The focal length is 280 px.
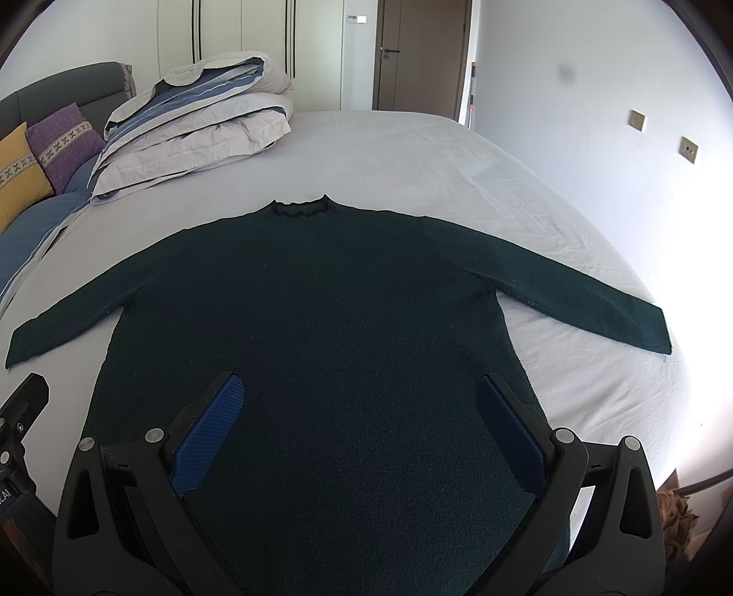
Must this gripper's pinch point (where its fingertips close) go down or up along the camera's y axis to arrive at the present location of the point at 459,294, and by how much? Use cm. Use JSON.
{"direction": "up", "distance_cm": 3.9}

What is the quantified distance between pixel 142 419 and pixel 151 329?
0.102 meters

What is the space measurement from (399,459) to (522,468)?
12.8 centimetres

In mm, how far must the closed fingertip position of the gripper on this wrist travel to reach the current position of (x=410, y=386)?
104

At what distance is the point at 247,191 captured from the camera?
0.472m

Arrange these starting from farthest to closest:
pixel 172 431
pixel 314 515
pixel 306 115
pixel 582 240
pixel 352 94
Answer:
pixel 352 94 → pixel 306 115 → pixel 582 240 → pixel 314 515 → pixel 172 431

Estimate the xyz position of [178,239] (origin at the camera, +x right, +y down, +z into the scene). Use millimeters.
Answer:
(-273, -84, 349)

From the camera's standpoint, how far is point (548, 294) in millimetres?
301

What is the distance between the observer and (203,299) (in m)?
0.271

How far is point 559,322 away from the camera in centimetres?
28.0

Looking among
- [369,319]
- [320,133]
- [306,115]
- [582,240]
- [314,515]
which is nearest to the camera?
[314,515]

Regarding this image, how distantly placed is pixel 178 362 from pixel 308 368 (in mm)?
123

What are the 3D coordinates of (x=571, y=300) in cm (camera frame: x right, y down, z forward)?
(26.6, 0.5, 29.5)

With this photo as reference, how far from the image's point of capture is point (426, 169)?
56.9 cm

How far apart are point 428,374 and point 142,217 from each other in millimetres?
570

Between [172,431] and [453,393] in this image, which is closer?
[172,431]

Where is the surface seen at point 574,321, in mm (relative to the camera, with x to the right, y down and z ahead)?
(254, 30, 275)

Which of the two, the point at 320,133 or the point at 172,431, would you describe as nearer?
the point at 172,431

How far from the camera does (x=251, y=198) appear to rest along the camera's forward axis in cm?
45.2

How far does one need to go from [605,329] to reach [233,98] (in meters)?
0.871

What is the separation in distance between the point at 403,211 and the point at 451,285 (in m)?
0.180

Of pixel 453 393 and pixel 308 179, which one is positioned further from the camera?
pixel 308 179

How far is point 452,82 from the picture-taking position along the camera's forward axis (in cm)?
194.4

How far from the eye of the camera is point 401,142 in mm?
724

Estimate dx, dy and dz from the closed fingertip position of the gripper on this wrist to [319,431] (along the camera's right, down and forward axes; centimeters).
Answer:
(-3.3, 6.1, 6.0)

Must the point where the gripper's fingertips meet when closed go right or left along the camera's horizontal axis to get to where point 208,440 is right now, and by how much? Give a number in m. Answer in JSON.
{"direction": "left", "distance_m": 0.053}

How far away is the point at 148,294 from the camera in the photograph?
269 millimetres
